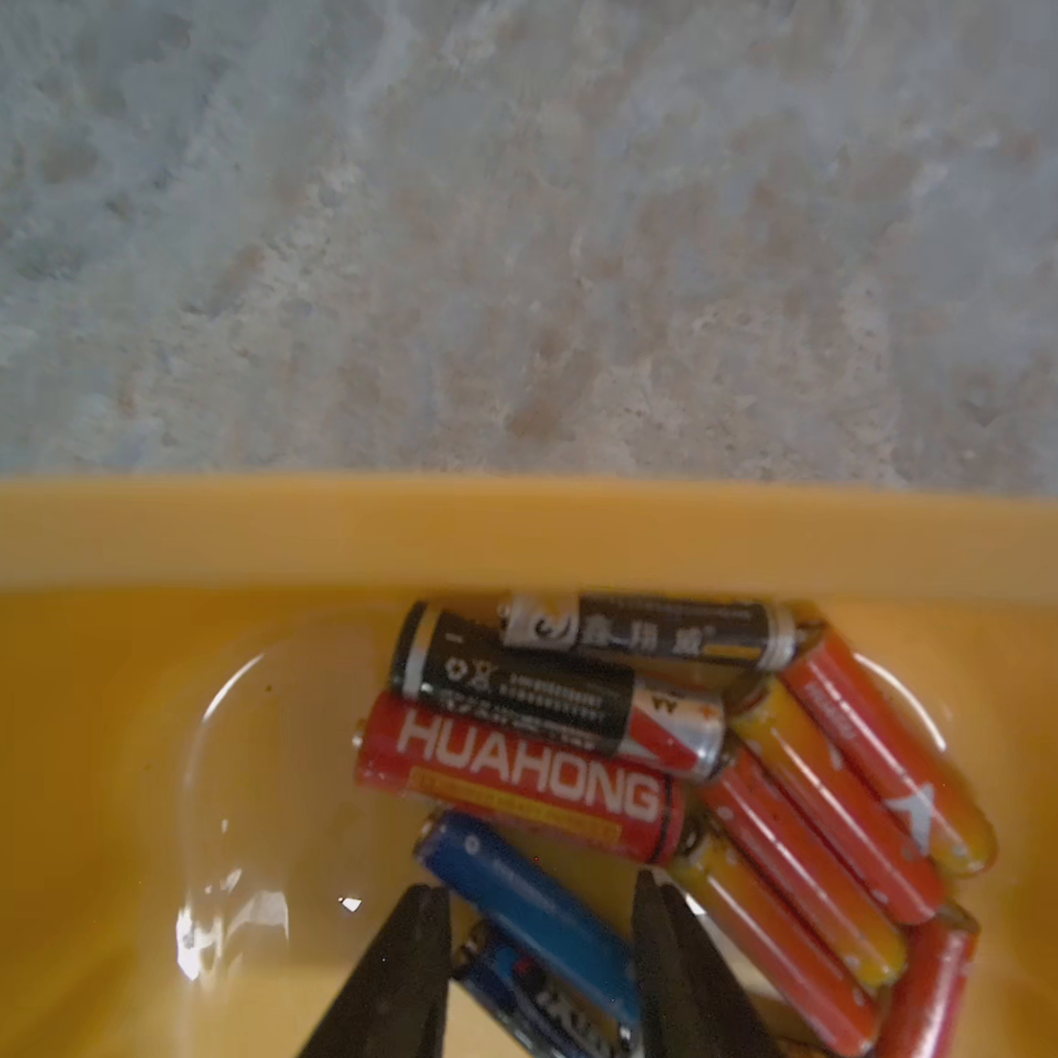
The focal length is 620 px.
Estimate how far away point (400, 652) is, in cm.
8.5
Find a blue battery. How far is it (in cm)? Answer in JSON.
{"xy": [464, 853], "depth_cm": 8.8}
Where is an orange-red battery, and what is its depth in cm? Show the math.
Position in the image: (824, 677)
Edge pixels: (805, 651), (984, 869)
Size in pixels = sqrt((984 - 805)**2 + (869 - 651)**2) = 282 px
Actual size ~ 4.2 cm
Depth = focal length * actual size / size in pixels = 620 * 4.2 / 282 = 9.2 cm
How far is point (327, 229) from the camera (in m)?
0.089
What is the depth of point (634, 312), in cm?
9.0
